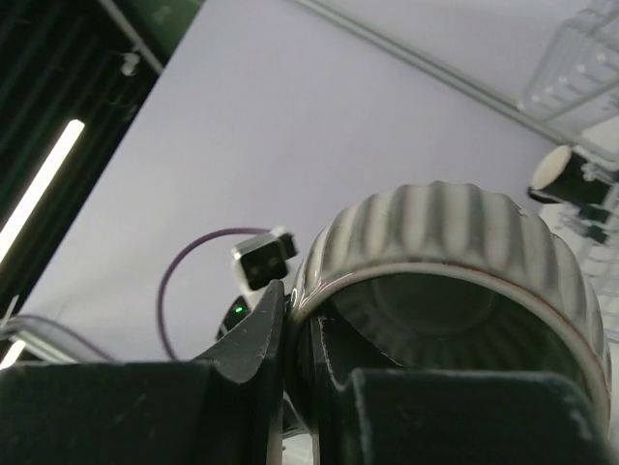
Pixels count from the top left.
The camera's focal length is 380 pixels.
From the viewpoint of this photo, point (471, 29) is 74 cm away.
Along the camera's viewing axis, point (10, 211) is 215 cm out.
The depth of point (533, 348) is 13 cm.
